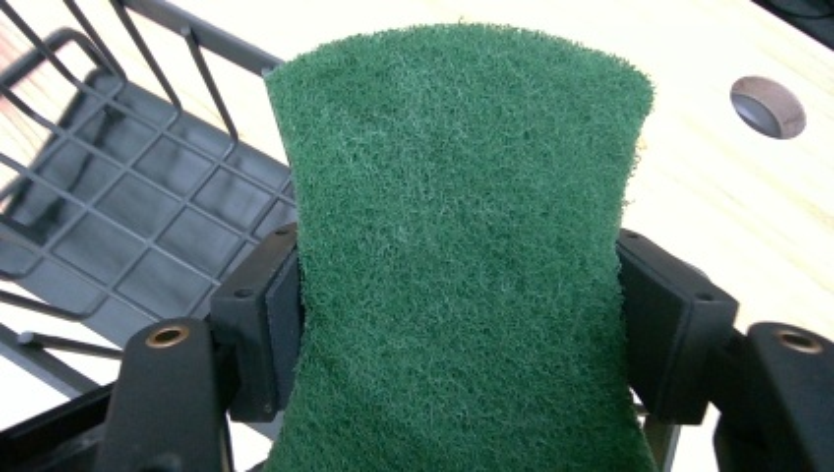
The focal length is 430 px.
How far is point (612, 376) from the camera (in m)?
0.074
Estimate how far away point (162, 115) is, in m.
0.200
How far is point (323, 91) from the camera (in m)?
0.074
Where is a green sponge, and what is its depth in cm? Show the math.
Location: (459, 124)
Edges: (300, 249), (615, 247)
Size in the image = √((615 - 300)² + (249 - 247)²) = 315 px
Actual size ≈ 5.6 cm
Distance = focal length × actual size / size in the image = 430 × 5.6 / 315 = 7.6 cm
